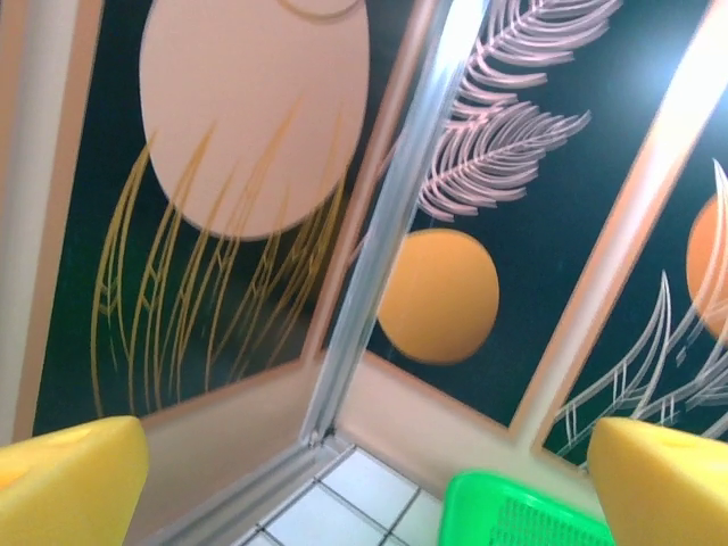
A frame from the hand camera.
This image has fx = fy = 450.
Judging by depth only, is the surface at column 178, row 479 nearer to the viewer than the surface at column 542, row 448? Yep.
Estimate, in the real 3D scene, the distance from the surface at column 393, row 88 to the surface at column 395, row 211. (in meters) 0.153 m.
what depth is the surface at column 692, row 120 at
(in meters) 0.449 m.
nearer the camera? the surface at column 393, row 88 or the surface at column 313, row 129 The surface at column 313, row 129.
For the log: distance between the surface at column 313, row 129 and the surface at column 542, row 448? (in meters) 0.452 m.
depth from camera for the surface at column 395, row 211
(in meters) 0.585 m.
